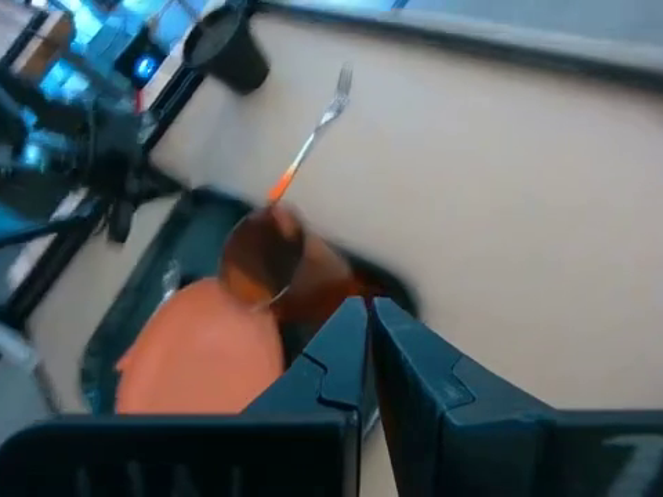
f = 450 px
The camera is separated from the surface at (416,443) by 6.9 cm.
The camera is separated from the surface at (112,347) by 66.5 cm.
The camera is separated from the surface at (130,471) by 3.5 cm.
